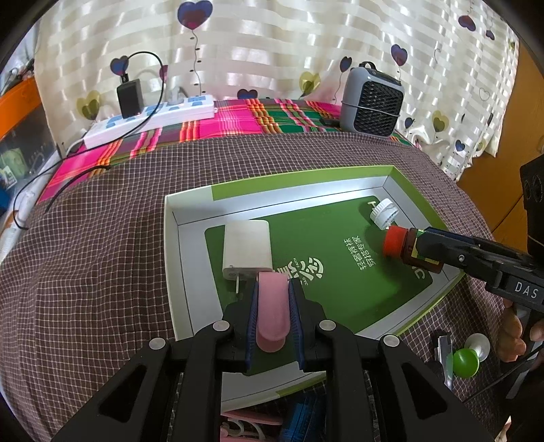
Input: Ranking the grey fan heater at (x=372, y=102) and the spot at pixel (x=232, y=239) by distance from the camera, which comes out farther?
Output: The grey fan heater at (x=372, y=102), by depth.
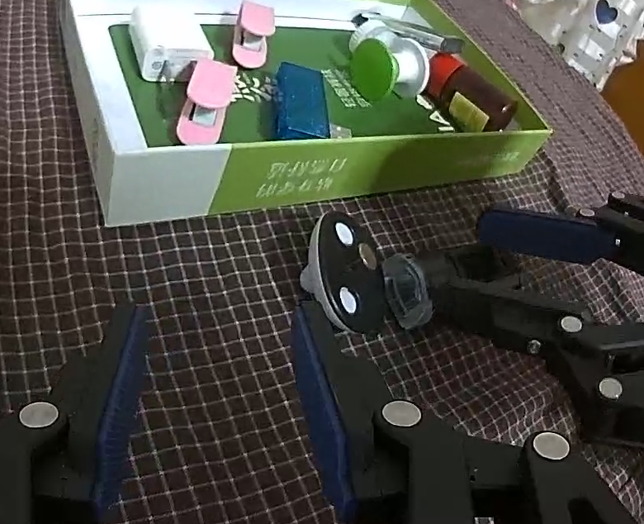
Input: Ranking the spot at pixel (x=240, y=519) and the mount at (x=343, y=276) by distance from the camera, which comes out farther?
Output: The mount at (x=343, y=276), by depth.
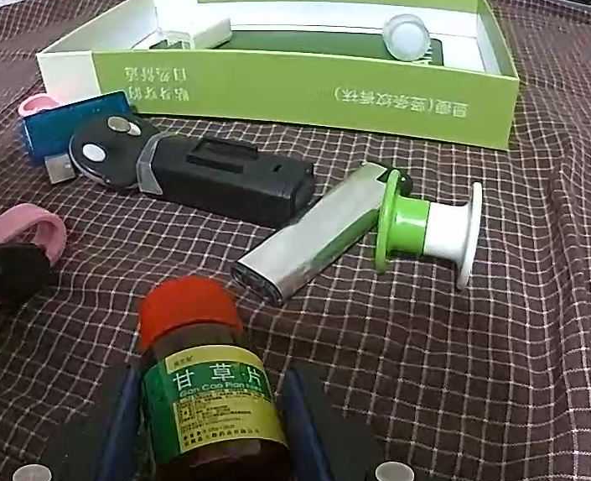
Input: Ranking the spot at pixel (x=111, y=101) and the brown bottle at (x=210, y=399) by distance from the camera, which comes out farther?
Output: The spot at pixel (x=111, y=101), by depth.
